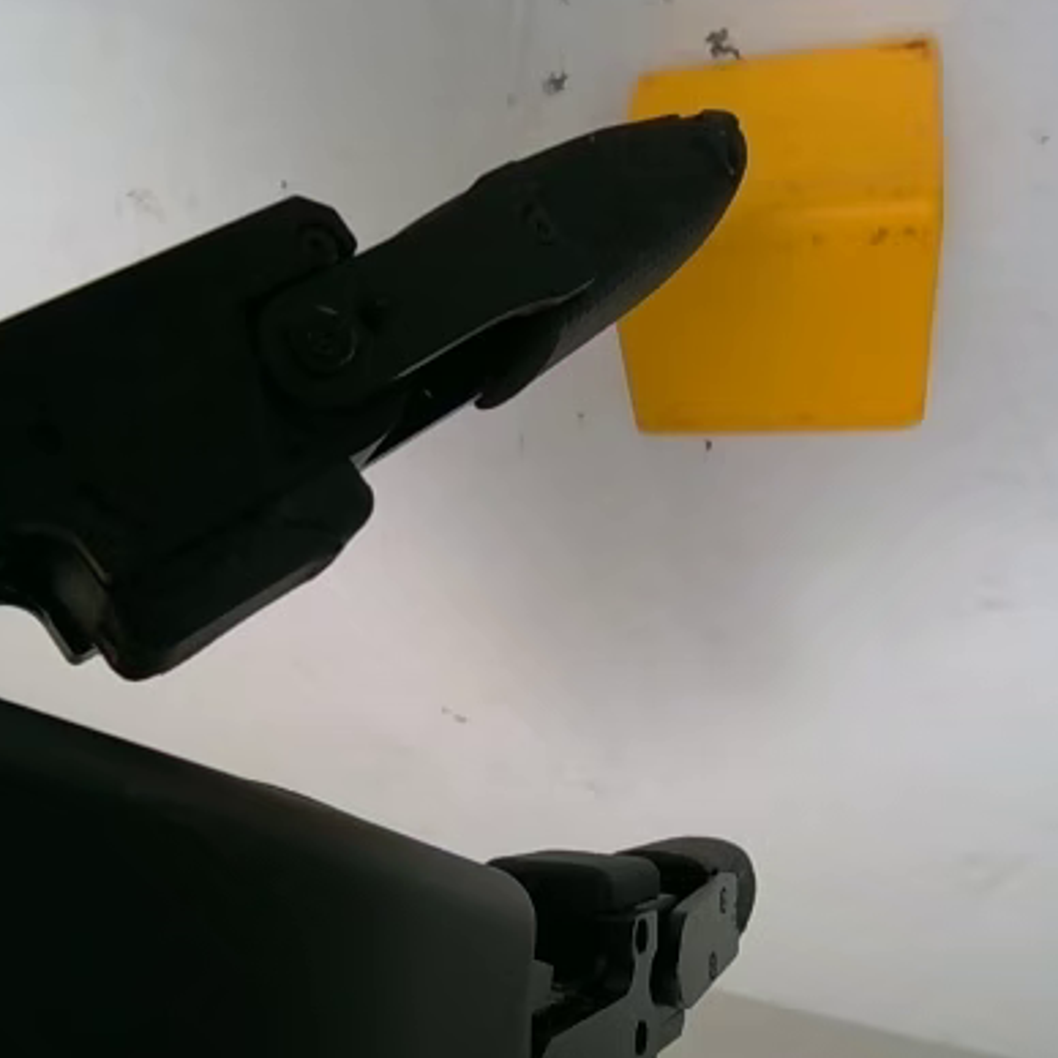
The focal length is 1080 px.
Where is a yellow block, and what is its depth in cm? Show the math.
Pixel: (797, 317)
Edges: (781, 58), (781, 429)
Apparent span = 429 - 58 = 371 px
Actual span: about 6.2 cm
Distance = focal length * actual span / apparent span = 1080 * 6.2 / 371 = 18.0 cm
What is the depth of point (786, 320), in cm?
17.2
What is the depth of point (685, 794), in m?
0.427
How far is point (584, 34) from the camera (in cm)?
19.0
